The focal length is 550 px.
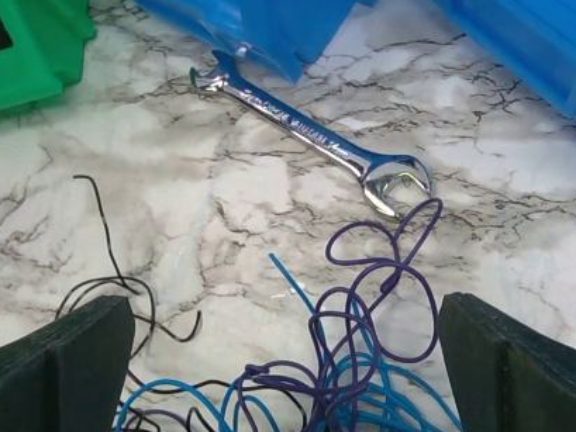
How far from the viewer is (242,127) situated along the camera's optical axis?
28.7cm

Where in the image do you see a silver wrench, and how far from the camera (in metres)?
[310,135], 0.266 metres

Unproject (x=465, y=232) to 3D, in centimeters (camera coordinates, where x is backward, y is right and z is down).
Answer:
(-22.8, 7.4, 0.7)

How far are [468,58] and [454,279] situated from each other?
105mm

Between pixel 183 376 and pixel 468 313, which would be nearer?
pixel 468 313

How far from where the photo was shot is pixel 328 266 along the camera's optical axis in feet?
0.803

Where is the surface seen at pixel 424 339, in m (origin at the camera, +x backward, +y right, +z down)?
(-0.220, 0.055, 0.050)

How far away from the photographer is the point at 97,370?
12.5cm

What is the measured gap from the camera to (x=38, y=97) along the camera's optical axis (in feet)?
1.022

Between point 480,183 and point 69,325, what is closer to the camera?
point 69,325

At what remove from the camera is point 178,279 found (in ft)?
0.888

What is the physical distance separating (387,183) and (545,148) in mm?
67

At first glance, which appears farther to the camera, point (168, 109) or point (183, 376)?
point (168, 109)

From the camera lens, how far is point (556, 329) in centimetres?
20.3

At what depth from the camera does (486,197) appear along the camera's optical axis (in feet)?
0.754

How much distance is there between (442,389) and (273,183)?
122 mm

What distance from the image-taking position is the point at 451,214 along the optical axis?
0.764 ft

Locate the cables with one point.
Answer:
[373,318]

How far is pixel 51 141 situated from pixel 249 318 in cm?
17.4
